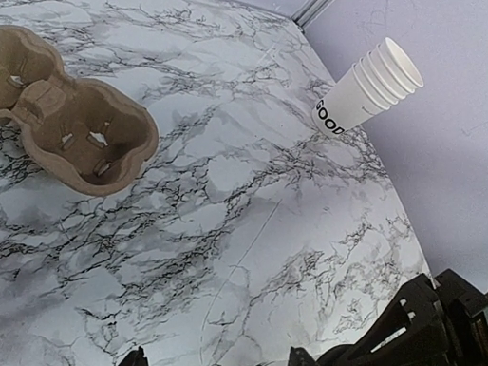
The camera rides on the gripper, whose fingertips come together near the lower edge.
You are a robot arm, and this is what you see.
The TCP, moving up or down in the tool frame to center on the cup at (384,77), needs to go 3.2 inches up.
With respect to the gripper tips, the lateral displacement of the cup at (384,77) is 9.1 inches right.
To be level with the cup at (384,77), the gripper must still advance 13.7 inches.
